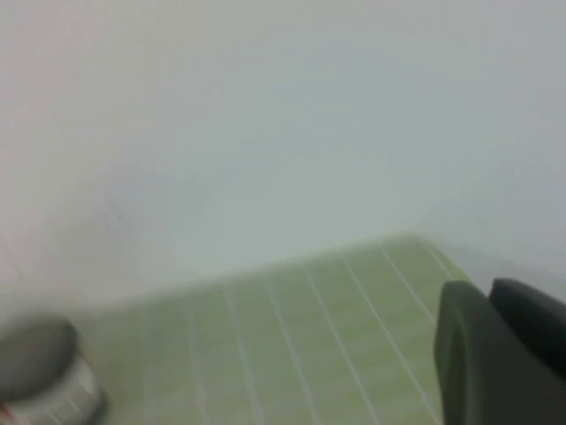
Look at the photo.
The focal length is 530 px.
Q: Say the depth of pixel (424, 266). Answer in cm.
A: 56.6
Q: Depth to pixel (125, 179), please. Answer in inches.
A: 19.8
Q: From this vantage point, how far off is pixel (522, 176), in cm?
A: 59.9
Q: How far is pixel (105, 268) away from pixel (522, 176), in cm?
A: 46.1
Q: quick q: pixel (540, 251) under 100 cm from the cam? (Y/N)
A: Y
